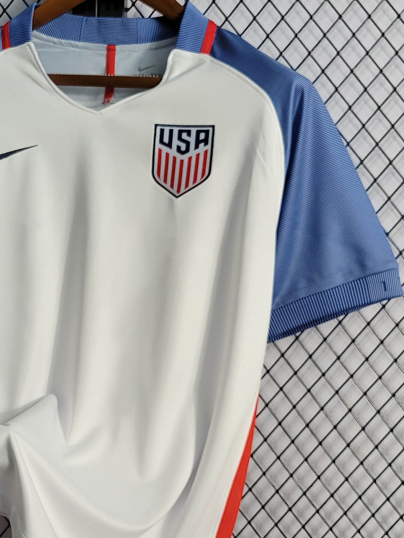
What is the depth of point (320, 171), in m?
0.890
